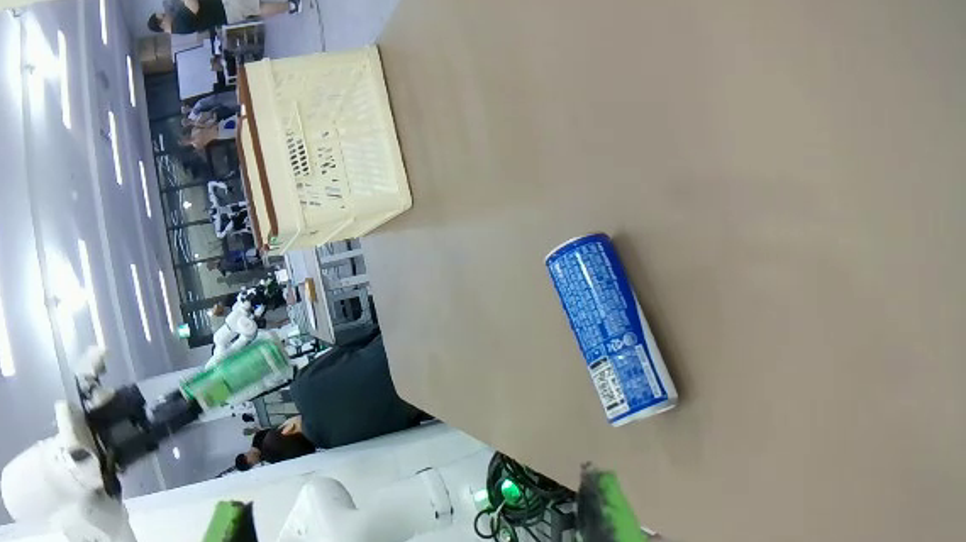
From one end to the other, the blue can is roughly 131 millimetres.
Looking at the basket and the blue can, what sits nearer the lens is the blue can.
